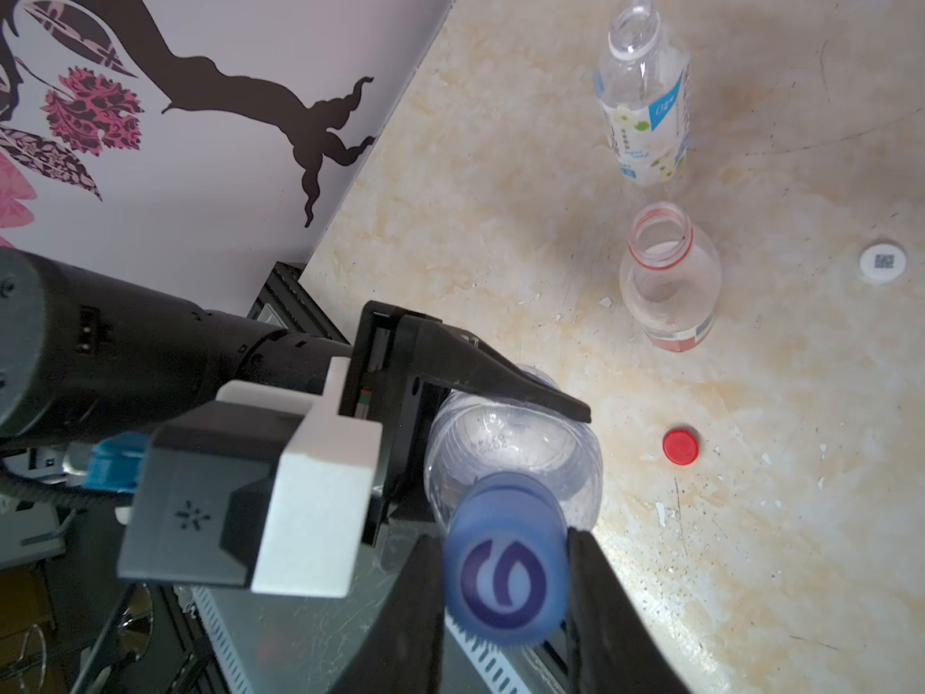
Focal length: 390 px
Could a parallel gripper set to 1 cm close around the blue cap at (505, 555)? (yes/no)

no

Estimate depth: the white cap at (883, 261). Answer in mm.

325 mm

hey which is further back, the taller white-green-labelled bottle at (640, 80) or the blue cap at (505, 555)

the taller white-green-labelled bottle

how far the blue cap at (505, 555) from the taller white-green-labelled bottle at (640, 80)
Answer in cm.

27.8 cm

